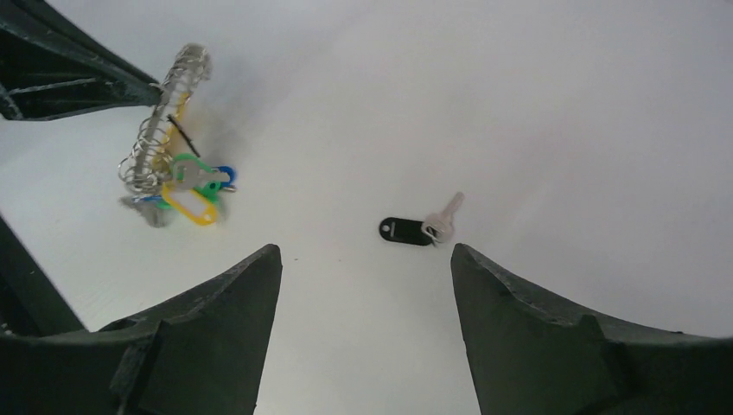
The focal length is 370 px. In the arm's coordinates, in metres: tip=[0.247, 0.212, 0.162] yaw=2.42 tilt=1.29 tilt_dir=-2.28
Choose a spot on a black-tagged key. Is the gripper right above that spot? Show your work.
Black-tagged key: at (400, 231)
Where the gripper would land: (373, 305)
Error right in the picture ≈ 0.023 m
Error up in the picture ≈ 0.062 m
Picture right, in the arm's axes = (cos(yaw), sin(yaw)) = (cos(2.42), sin(2.42)) = (-0.751, 0.661)
Picture up, in the arm's axes = (-sin(yaw), cos(yaw)) = (-0.661, -0.751)
Move = error right * picture right + error up * picture up = 0.023 * (-0.751, 0.661) + 0.062 * (-0.661, -0.751) = (-0.058, -0.031) m
Goal = tip + move = (0.247, 0.212) + (-0.058, -0.031) = (0.189, 0.181) m
Distance to move = sqrt((-0.058)^2 + (-0.031)^2) = 0.066 m
Lined up (within 0.02 m)? 0.066 >= 0.02, so no
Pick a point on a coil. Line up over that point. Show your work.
Coil: at (143, 169)
Where the gripper would land: (373, 305)
Error right in the picture ≈ -0.176 m
Error up in the picture ≈ 0.097 m
Picture right, in the arm's axes = (cos(yaw), sin(yaw)) = (cos(2.42), sin(2.42)) = (-0.751, 0.661)
Picture up, in the arm's axes = (-sin(yaw), cos(yaw)) = (-0.661, -0.751)
Move = error right * picture right + error up * picture up = -0.176 * (-0.751, 0.661) + 0.097 * (-0.661, -0.751) = (0.068, -0.189) m
Goal = tip + move = (0.247, 0.212) + (0.068, -0.189) = (0.315, 0.023) m
Distance to move = sqrt(0.068^2 + (-0.189)^2) = 0.201 m
Already lined up (within 0.02 m)? 0.201 >= 0.02, so no
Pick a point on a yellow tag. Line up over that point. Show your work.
Yellow tag: at (187, 201)
Where the gripper would land: (373, 305)
Error right in the picture ≈ -0.155 m
Error up in the picture ≈ 0.084 m
Picture right, in the arm's axes = (cos(yaw), sin(yaw)) = (cos(2.42), sin(2.42)) = (-0.751, 0.661)
Picture up, in the arm's axes = (-sin(yaw), cos(yaw)) = (-0.661, -0.751)
Move = error right * picture right + error up * picture up = -0.155 * (-0.751, 0.661) + 0.084 * (-0.661, -0.751) = (0.061, -0.166) m
Goal = tip + move = (0.247, 0.212) + (0.061, -0.166) = (0.308, 0.046) m
Distance to move = sqrt(0.061^2 + (-0.166)^2) = 0.177 m
Already lined up (within 0.02 m)? 0.177 >= 0.02, so no
